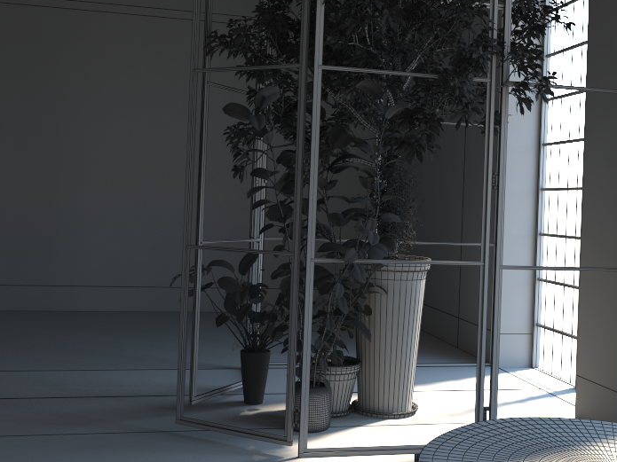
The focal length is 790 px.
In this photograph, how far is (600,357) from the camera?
5283 mm

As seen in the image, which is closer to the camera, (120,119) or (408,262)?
(408,262)

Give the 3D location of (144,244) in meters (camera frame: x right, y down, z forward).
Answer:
(-2.08, 0.16, 10.11)

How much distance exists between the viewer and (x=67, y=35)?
32.2ft

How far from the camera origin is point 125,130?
394 inches

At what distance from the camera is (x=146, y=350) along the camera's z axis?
7.60 meters

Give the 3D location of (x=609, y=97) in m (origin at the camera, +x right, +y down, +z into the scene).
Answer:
(2.04, -0.90, 5.22)

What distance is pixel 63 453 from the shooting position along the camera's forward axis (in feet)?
14.9

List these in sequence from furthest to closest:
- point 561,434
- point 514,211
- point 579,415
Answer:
1. point 514,211
2. point 579,415
3. point 561,434

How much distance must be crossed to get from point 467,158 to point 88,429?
479 centimetres

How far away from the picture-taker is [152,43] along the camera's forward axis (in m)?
10.0

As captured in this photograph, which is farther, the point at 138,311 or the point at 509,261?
the point at 138,311

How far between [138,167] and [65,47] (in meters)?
1.73

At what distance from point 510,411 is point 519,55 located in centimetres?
261

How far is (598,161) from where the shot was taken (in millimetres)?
5340

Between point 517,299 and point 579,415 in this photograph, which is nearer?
point 579,415

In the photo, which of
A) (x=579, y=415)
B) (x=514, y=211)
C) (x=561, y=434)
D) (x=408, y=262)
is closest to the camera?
(x=561, y=434)

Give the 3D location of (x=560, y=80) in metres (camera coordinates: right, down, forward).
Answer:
(2.28, -1.37, 6.99)

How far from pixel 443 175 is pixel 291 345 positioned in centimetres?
473

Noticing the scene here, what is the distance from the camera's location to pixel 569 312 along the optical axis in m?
6.78

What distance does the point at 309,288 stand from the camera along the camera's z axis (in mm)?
4550

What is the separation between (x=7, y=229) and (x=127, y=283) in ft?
5.18

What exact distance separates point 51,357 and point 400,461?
150 inches
